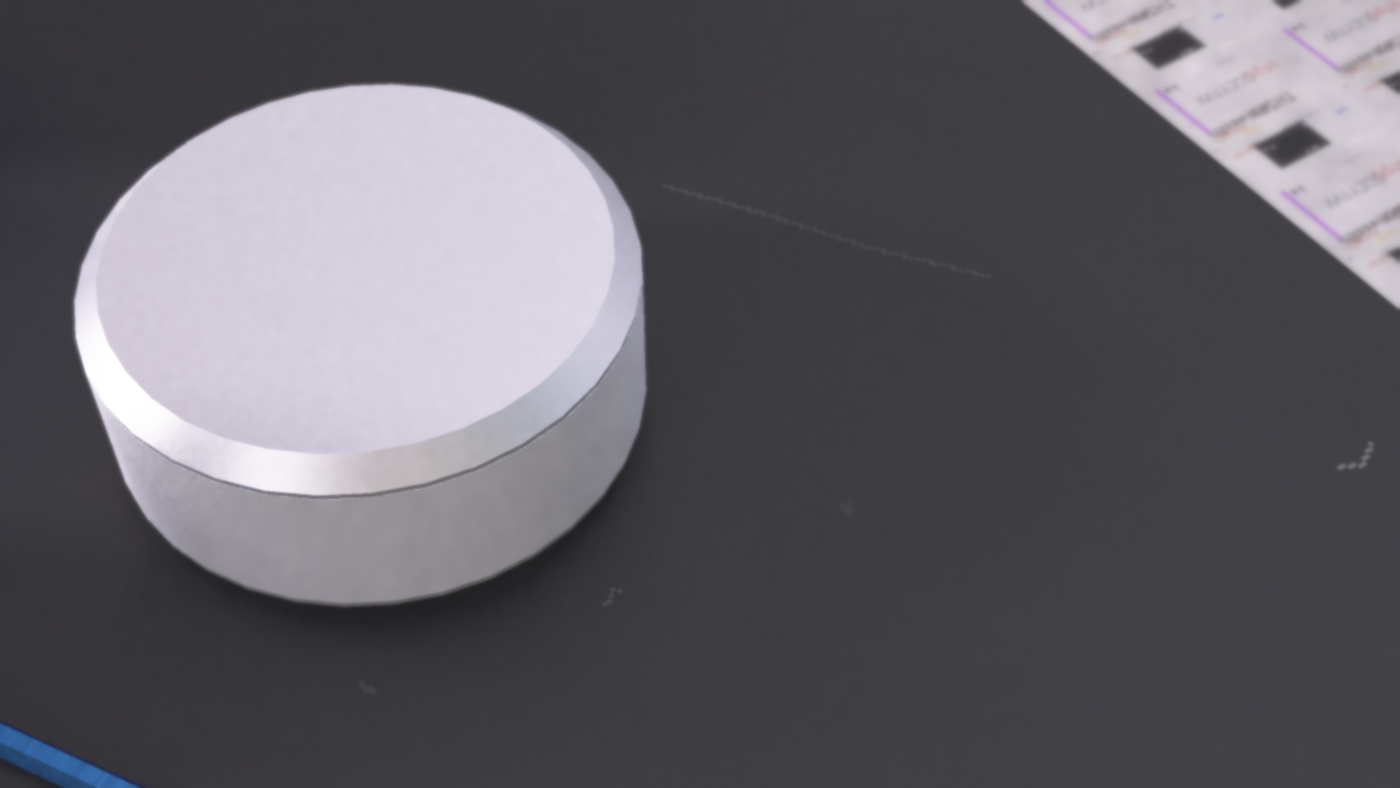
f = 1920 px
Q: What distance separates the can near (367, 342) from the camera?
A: 10.9 inches
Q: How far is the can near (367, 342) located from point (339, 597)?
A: 1.5 inches
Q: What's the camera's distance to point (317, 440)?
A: 10.4 inches
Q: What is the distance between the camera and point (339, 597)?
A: 11.1 inches
